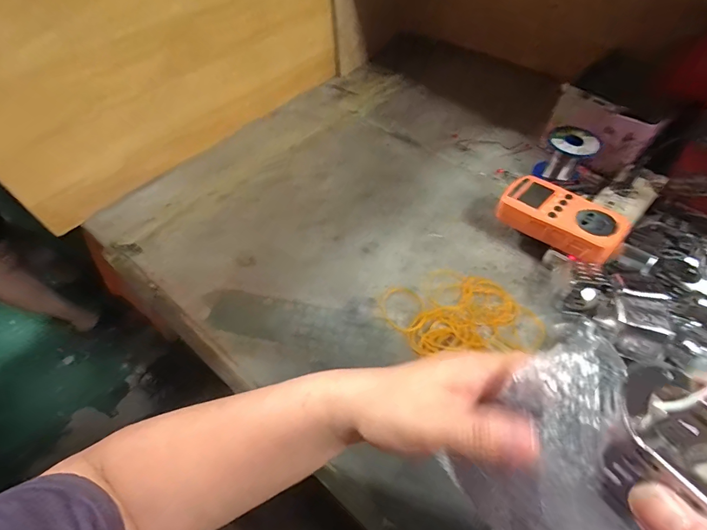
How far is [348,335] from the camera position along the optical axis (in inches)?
15.28

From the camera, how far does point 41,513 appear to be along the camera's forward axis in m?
0.216

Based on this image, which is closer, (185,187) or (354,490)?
(354,490)

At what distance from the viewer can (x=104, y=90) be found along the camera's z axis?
0.429 metres

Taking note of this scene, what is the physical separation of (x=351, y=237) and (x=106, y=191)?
362 mm

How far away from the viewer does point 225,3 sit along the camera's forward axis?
1.596 ft

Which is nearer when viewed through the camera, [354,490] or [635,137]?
[354,490]

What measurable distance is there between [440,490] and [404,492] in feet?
0.101

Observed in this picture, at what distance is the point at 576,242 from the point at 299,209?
13.03 inches

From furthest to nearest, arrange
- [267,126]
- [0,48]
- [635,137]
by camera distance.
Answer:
[267,126]
[635,137]
[0,48]

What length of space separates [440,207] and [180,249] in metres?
0.346

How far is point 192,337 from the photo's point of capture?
0.388 m

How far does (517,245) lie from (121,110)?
532 mm

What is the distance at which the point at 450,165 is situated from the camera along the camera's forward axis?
0.549 m

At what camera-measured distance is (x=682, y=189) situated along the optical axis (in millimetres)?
444

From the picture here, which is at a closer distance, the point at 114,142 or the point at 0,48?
the point at 0,48

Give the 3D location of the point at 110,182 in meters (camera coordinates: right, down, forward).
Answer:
(-0.344, -0.117, 0.511)

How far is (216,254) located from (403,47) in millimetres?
672

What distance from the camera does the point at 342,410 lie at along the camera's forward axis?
216mm

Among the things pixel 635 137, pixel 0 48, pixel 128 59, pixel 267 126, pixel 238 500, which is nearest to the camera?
pixel 238 500

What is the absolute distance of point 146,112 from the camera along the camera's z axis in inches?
19.44

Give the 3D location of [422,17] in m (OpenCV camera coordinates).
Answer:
(0.156, -0.557, 0.812)

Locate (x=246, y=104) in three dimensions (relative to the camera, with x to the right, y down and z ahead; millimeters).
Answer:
(-180, -272, 611)
